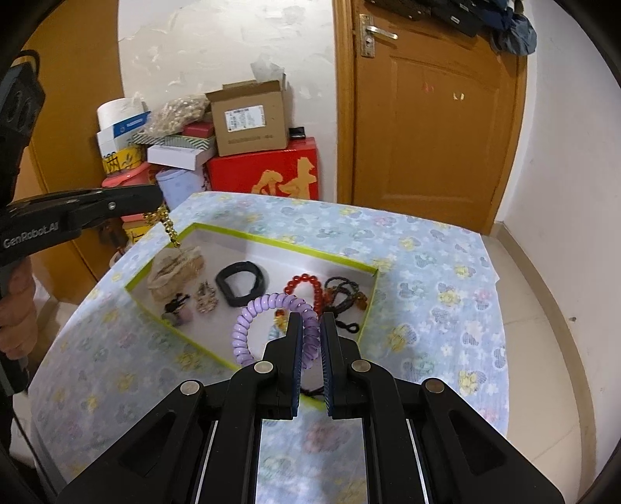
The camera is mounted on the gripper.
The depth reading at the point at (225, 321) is 9 inches.
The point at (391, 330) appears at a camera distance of 9 inches.
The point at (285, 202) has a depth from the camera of 16 inches.
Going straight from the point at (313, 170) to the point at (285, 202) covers 17 inches.
